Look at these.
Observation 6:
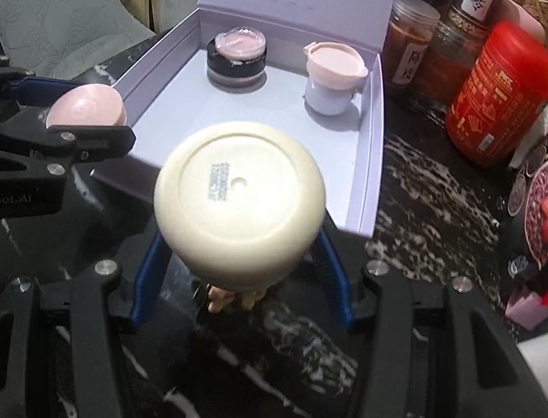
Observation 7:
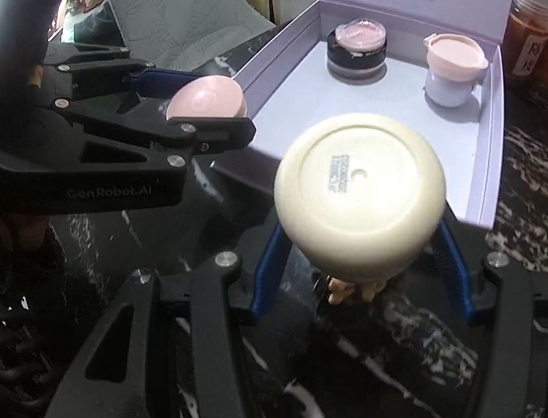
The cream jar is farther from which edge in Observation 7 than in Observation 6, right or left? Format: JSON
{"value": "left"}
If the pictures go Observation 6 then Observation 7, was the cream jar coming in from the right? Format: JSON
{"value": "no"}
